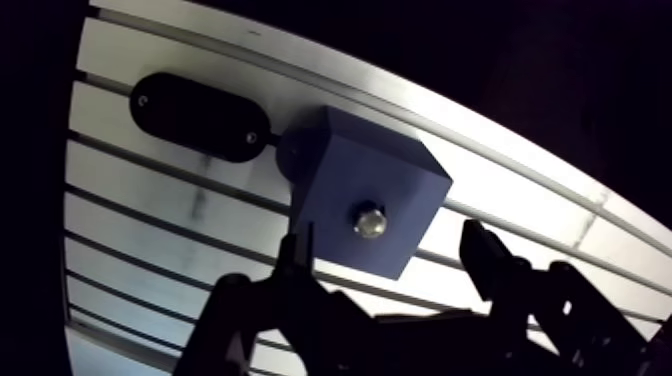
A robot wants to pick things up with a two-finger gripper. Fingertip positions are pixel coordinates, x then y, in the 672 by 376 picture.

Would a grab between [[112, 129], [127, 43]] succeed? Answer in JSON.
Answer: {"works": false, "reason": "misses"}

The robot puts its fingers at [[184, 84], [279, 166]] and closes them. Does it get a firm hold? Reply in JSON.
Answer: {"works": false, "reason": "finger_hits_object"}

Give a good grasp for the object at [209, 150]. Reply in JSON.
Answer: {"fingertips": [[188, 156], [213, 69]]}

